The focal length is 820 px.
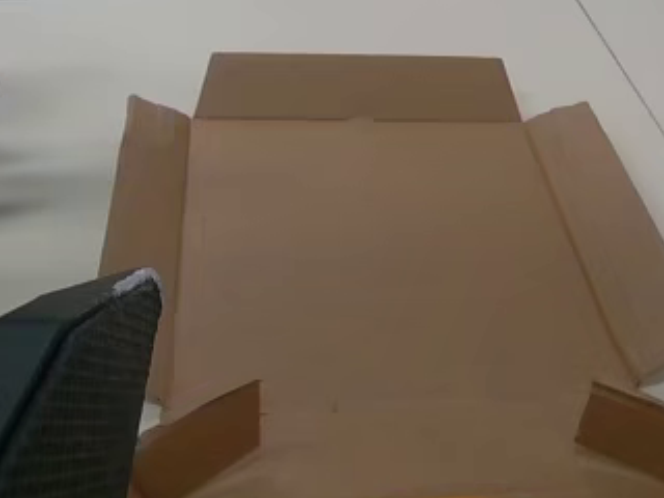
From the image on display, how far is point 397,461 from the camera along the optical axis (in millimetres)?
277

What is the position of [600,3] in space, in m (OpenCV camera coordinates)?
(0.182, -0.166, 0.535)

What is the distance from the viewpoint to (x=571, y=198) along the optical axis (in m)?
0.380

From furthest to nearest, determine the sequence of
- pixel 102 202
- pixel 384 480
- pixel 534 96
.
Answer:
pixel 534 96
pixel 102 202
pixel 384 480

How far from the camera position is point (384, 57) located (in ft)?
1.484

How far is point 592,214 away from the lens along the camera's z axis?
14.56 inches

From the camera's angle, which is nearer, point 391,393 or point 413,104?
point 391,393

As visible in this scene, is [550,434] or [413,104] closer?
[550,434]

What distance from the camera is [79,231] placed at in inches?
13.10

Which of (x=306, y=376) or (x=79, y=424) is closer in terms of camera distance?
(x=79, y=424)

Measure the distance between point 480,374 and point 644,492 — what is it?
70 mm

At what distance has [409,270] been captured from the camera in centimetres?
34.1

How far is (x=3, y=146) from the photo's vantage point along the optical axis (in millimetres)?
366

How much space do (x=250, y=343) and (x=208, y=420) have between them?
0.187 ft

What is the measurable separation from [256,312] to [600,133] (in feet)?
0.668

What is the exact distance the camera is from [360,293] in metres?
0.330

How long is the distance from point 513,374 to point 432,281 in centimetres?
5.3

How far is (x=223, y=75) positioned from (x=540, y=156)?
6.67 inches

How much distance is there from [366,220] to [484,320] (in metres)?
0.071

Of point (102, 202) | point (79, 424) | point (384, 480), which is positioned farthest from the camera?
point (102, 202)

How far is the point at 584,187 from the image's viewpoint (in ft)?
1.256

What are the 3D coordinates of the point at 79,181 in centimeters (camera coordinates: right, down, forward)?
(-10.8, -2.9, 35.3)

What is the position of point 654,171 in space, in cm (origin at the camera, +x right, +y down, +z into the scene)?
(16.2, -3.9, 40.0)
